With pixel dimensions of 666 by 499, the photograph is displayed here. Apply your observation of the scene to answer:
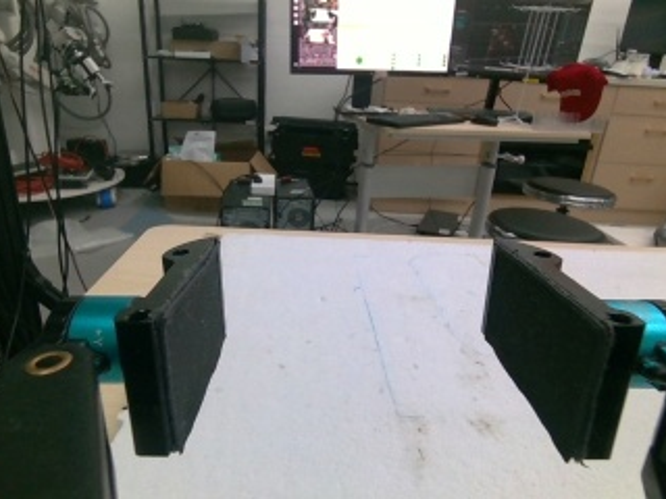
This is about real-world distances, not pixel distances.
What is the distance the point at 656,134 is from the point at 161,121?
9.920 ft

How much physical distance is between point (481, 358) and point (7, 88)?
8.984 feet

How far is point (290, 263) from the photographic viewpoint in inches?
16.18

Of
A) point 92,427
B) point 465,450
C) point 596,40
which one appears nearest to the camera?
point 92,427

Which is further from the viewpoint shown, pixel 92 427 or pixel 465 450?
pixel 465 450

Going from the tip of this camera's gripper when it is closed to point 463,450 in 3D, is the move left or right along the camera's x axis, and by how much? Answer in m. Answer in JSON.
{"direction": "right", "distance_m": 0.058}

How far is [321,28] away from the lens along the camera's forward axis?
1.631 m

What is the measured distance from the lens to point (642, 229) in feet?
8.981

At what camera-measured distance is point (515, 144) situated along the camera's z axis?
9.273ft

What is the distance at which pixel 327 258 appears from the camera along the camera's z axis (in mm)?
426

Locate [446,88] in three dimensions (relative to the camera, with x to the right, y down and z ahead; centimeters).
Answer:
(63.1, -90.5, 255.8)

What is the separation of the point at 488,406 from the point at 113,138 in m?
3.297

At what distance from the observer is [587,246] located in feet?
1.681

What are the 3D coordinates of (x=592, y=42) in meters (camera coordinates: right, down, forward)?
(1.607, -1.290, 2.866)

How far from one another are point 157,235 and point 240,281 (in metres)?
0.186

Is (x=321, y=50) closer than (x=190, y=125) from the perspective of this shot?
Yes

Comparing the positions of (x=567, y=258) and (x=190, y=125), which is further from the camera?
(x=190, y=125)

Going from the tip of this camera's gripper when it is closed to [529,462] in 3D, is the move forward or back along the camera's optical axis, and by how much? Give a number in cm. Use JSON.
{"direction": "forward", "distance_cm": 10.1}

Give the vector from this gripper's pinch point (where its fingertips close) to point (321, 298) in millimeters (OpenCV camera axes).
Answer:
(-14, 31, 239)

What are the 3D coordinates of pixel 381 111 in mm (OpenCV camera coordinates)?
(182, -525, 1722)

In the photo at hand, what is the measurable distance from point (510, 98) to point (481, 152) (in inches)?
10.35

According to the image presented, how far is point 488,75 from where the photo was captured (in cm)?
189.1

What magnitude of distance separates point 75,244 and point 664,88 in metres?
3.234

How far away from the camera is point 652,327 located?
0.243 ft

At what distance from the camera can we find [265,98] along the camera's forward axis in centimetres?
303.3

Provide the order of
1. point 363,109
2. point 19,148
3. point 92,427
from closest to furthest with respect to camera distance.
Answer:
point 92,427 → point 363,109 → point 19,148

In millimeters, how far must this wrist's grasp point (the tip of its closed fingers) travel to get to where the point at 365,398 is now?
154
